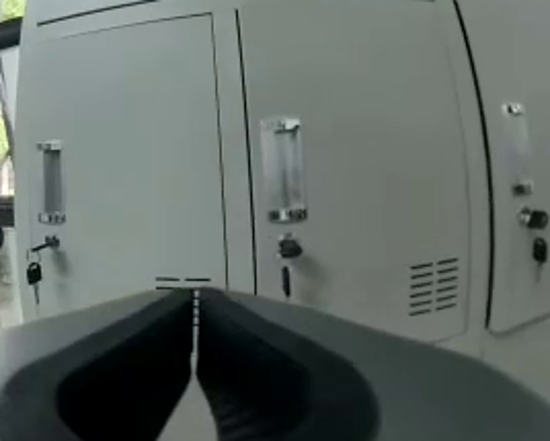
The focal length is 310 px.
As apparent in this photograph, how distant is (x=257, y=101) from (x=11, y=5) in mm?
1660

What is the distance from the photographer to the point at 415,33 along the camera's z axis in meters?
0.332

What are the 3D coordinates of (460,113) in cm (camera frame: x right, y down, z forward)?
(22.8, -11.4, 34.9)

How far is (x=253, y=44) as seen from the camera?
0.319m

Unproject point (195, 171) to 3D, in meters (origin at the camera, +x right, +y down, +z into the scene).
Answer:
(-0.087, -0.053, 0.337)

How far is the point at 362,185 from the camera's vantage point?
34.7 centimetres

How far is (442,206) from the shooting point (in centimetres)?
35.9

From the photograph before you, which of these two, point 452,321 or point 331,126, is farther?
point 452,321

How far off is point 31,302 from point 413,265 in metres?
0.478

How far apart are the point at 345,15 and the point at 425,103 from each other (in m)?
0.140

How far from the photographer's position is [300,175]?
339 millimetres

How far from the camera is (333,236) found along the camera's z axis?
0.350 metres

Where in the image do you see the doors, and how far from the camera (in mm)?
(292, 165), 337 mm

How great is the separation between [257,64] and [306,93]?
6.5cm

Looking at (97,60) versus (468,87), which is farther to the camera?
(468,87)

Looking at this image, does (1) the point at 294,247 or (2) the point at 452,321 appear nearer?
(1) the point at 294,247

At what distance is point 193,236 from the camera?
346 mm

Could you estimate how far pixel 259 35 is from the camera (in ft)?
1.044
